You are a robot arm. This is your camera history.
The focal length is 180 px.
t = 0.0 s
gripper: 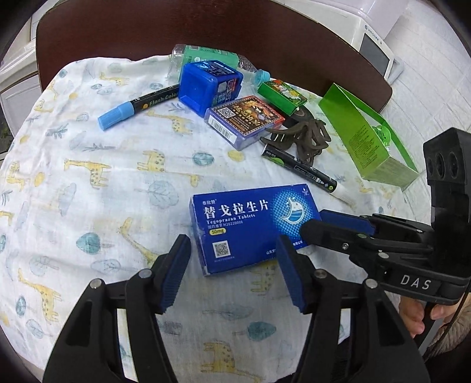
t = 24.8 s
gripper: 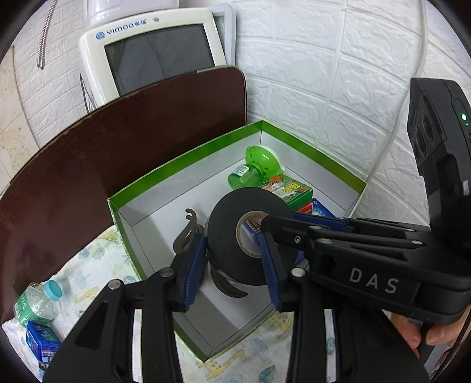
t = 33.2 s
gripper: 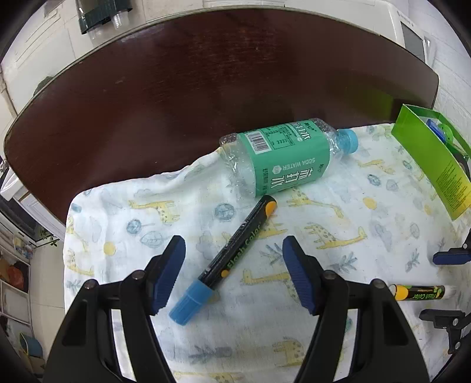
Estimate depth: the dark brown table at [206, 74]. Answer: 120 mm.
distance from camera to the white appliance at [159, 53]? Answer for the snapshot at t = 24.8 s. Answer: 172 mm.
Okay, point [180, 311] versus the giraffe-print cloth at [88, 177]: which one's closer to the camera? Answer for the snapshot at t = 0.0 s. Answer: Point [180, 311].
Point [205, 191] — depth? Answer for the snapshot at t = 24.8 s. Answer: 272 mm.
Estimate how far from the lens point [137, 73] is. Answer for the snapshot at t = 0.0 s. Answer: 192 mm.
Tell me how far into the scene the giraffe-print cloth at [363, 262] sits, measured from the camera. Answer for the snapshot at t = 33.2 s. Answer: 123 mm.
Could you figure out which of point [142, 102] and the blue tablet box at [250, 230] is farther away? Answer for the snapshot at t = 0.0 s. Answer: Point [142, 102].
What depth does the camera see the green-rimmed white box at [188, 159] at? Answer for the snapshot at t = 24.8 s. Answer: 236 mm.
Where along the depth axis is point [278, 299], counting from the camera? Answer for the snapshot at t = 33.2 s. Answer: 118 mm.
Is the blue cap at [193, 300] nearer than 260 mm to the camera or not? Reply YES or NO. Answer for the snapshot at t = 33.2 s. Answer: YES.
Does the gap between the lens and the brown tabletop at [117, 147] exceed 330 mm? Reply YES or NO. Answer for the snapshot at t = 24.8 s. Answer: NO.
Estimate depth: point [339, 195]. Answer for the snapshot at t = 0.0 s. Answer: 185 mm.
